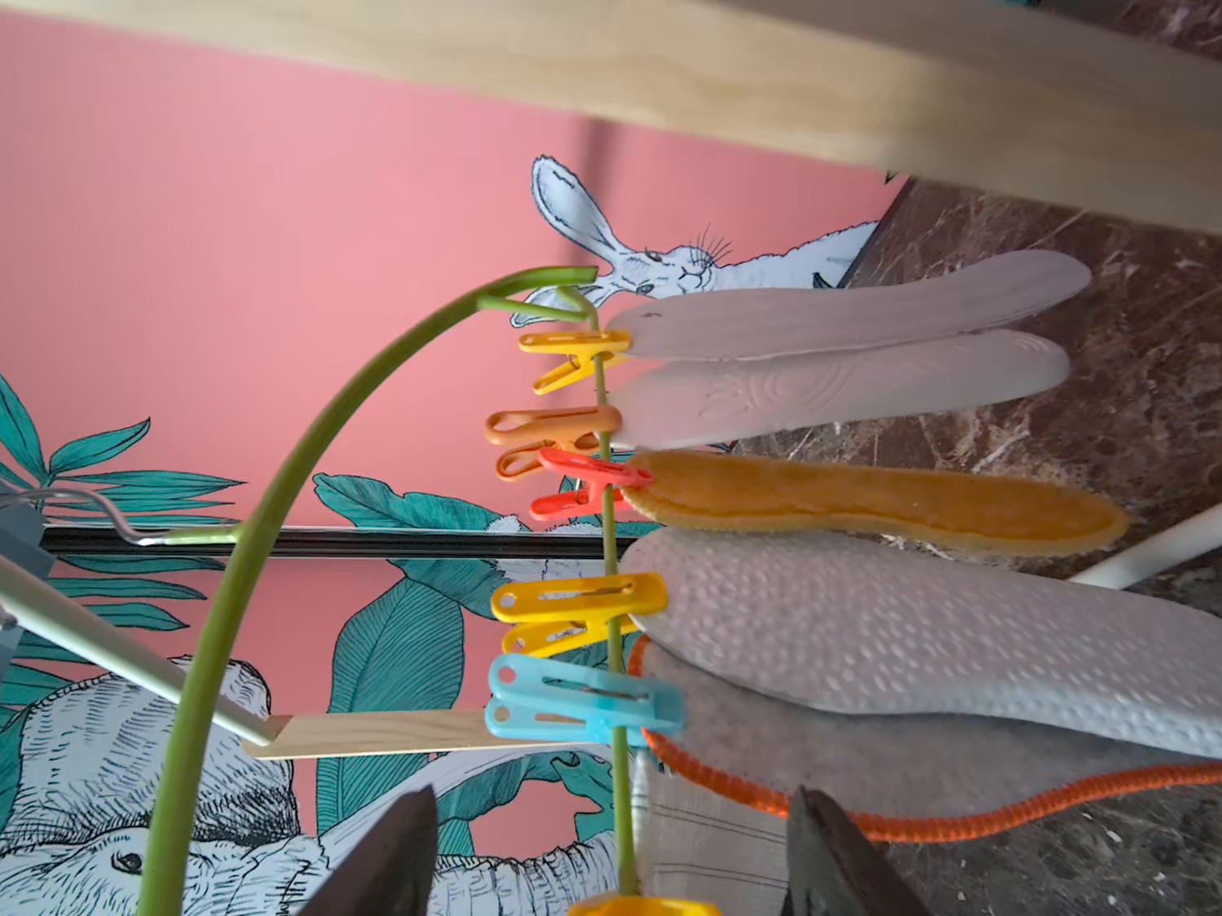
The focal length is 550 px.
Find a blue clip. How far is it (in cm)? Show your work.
Location: (556, 701)
Opposite edges: (494, 695), (684, 708)
Span in pixels = √((684 − 494)² + (708 − 695)²) = 190 px
Real span ≈ 5.4 cm
Distance from the camera = focal length × real span / span in pixels = 550 × 5.4 / 190 = 15.6 cm
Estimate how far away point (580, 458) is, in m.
0.210
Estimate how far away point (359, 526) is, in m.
0.879
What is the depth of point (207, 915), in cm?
66.3
